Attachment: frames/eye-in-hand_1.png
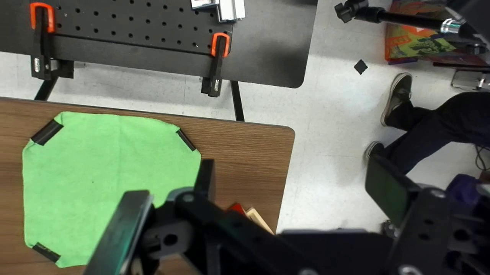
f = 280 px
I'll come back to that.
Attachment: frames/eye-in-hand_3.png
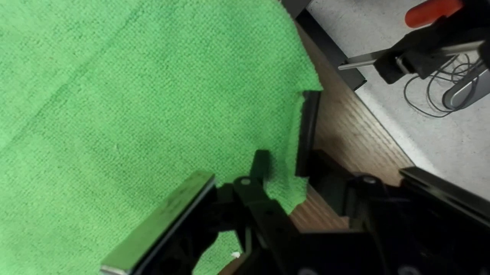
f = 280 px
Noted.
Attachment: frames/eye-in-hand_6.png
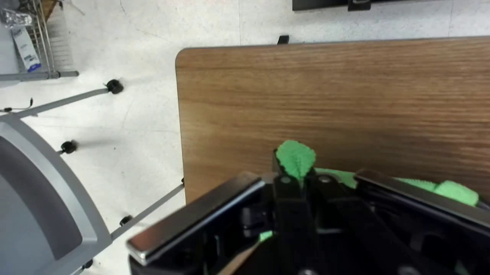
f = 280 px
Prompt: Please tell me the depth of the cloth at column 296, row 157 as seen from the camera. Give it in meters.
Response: I'd say 0.15m.

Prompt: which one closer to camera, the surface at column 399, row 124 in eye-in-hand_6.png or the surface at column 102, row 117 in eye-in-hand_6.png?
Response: The surface at column 399, row 124 in eye-in-hand_6.png sits closer.

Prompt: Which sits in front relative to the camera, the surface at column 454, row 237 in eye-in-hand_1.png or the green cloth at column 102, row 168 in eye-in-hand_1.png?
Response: Should be the surface at column 454, row 237 in eye-in-hand_1.png.

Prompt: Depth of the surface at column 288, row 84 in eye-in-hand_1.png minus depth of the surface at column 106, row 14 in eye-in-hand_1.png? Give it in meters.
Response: 0.10m, approximately.

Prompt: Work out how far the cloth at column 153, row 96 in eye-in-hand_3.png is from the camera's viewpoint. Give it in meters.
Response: It's 0.15m away.

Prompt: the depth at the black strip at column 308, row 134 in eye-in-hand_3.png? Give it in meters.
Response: Estimated at 0.15m.

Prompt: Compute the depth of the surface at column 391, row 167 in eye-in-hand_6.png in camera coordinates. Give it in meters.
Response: About 0.25m.

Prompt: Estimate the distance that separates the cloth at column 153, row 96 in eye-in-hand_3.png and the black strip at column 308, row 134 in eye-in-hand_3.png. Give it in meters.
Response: approx 0.09m

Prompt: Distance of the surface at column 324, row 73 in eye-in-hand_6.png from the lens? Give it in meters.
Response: It's 0.25m away.

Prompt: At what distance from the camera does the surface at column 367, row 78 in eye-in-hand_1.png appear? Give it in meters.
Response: 1.30m or so.

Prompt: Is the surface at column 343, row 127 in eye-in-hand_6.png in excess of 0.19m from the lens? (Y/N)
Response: Y

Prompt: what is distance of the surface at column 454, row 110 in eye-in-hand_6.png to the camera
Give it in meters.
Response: 0.23m.

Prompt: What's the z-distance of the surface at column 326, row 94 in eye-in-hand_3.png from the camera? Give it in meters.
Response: It's about 0.17m away.

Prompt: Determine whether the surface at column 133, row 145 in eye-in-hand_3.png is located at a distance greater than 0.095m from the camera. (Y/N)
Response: Y

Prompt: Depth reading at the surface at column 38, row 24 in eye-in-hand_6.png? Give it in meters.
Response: It's 1.28m away.

